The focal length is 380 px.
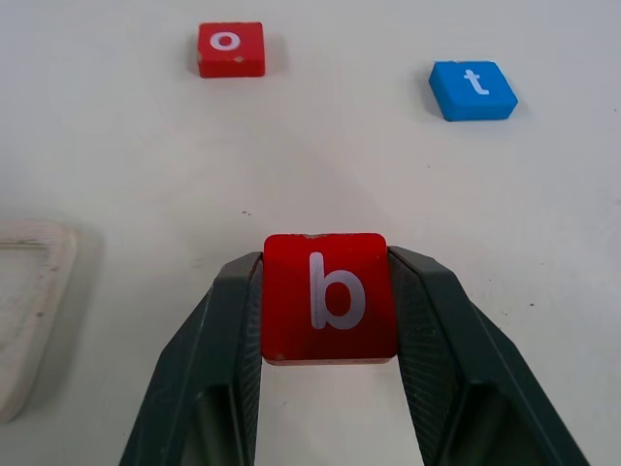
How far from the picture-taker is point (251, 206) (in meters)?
0.14

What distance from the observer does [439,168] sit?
158 mm

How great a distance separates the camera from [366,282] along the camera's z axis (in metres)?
0.10

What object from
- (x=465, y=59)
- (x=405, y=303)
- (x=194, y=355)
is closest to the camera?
(x=194, y=355)

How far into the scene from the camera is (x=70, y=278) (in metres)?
0.12

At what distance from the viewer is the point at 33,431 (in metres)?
0.10

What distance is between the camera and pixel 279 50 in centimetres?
19.2

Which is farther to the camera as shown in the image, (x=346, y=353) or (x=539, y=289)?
(x=539, y=289)

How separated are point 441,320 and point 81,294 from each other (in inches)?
4.30

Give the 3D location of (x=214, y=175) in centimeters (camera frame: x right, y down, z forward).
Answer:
(-3.5, -2.2, 15.0)

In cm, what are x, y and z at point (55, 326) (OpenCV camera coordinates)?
(-7.5, 2.9, 11.5)

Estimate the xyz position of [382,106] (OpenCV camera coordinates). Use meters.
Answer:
(0.036, -0.058, 0.175)

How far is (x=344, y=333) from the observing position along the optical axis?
0.09 metres

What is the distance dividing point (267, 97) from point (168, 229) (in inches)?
3.07

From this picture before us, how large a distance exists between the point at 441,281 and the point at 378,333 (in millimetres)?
23

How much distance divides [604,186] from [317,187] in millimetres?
119

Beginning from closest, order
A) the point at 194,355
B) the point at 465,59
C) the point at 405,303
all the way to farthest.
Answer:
the point at 194,355 < the point at 405,303 < the point at 465,59

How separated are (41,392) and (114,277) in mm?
37

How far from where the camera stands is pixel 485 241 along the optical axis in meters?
0.14

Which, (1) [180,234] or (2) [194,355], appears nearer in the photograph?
(2) [194,355]

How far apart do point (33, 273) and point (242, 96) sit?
108mm

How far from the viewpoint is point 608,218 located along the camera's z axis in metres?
0.15

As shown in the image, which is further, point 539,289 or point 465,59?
point 465,59
